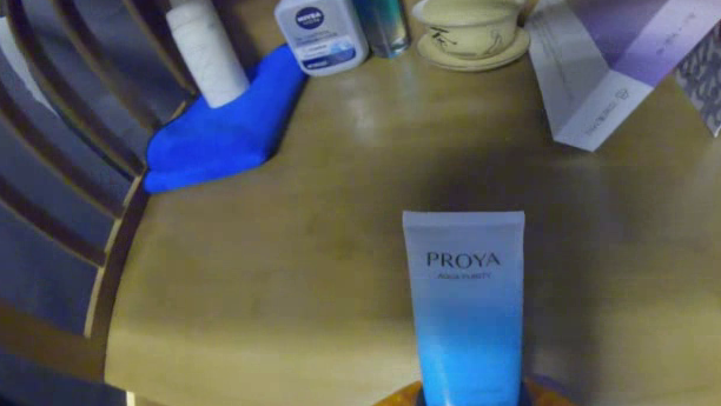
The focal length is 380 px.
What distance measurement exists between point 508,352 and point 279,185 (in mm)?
203

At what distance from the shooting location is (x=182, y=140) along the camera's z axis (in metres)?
0.29

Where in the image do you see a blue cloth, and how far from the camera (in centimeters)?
(223,128), 29.1 centimeters

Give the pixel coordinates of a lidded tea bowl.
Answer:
[470,20]

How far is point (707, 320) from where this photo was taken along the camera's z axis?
11.3cm

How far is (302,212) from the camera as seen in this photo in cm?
23.9

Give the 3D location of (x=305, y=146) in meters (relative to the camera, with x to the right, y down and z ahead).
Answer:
(-0.042, -0.047, 0.277)

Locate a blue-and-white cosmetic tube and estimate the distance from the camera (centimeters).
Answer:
(465, 338), 9.9 centimeters

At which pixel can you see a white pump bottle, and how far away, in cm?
[203, 38], 28.4 cm

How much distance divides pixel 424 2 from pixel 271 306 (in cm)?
26.3

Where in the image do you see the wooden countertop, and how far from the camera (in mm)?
(680, 279), 131 mm

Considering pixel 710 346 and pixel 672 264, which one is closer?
pixel 710 346

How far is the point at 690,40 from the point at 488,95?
5.99 inches

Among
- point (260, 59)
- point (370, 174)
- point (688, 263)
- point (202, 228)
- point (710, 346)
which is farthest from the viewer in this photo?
point (260, 59)

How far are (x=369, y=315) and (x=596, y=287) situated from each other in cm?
11.3

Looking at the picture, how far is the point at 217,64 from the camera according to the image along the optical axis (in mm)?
309

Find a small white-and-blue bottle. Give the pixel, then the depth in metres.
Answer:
(318, 26), 0.276 metres

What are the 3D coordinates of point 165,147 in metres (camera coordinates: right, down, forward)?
(-0.176, -0.058, 0.295)

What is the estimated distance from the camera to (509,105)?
0.779 feet

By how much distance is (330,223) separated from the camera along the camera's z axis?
22.5cm

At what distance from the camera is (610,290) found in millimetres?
144

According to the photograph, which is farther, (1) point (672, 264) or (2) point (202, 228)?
(2) point (202, 228)

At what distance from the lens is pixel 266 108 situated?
29.5cm
